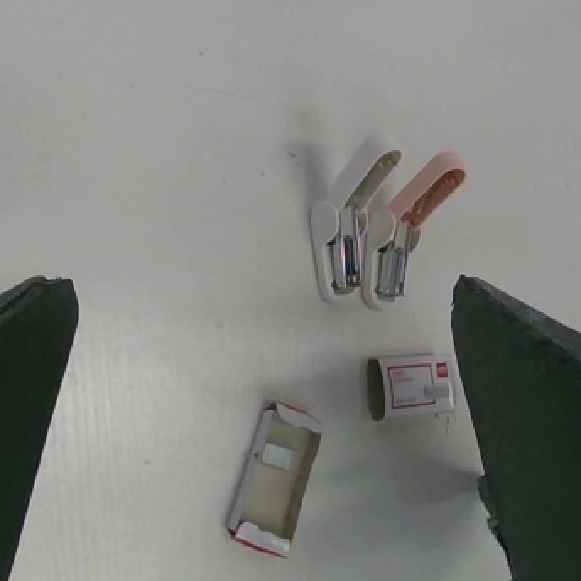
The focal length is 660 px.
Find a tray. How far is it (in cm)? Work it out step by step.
Position in the image: (274, 475)
Edges: (255, 547), (294, 407)
Apparent span = √((294 - 255)² + (547 - 407)²) = 145 px
True span ≈ 7.7 cm
Depth = focal length · true span / apparent span = 660 · 7.7 / 145 = 35.0 cm
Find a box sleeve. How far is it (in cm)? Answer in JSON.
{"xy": [411, 385], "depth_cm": 43.3}
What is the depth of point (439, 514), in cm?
44.6
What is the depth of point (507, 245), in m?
0.54
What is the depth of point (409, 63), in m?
0.51
